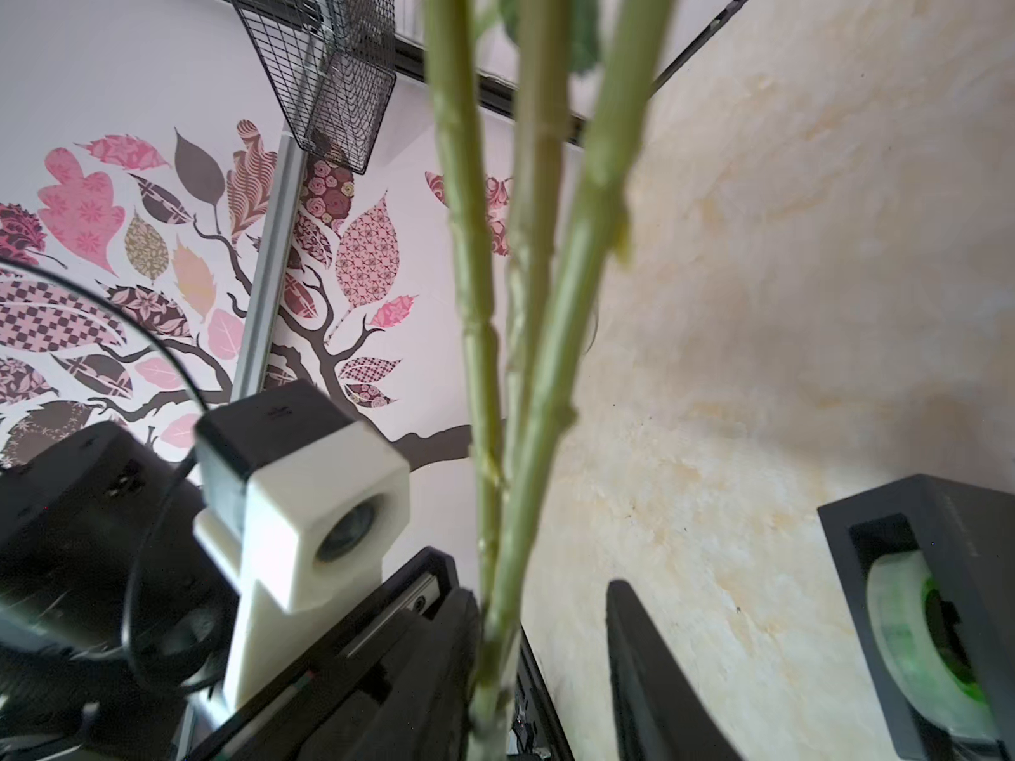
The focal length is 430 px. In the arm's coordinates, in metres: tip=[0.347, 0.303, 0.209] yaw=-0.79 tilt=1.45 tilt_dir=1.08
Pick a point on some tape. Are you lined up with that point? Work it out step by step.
Tape: pixel (925, 661)
Spot straight below the gripper: (949, 671)
Gap right in the image ≈ -0.003 m
Gap up in the image ≈ 0.003 m
Image right, in the arm's axes = (cos(yaw), sin(yaw)) = (cos(-0.79), sin(-0.79)) = (0.704, -0.710)
Image up, in the arm's axes = (-sin(yaw), cos(yaw)) = (0.710, 0.704)
Move = gap right × image right + gap up × image up = -0.003 × (0.704, -0.710) + 0.003 × (0.710, 0.704) = (0.000, 0.004) m
New position = tip + move = (0.347, 0.303) + (0.000, 0.004) = (0.347, 0.307) m
Distance to move = √(0.000² + 0.004²) = 0.004 m
Lined up (within 0.02 m)? 0.004 < 0.02, so yes
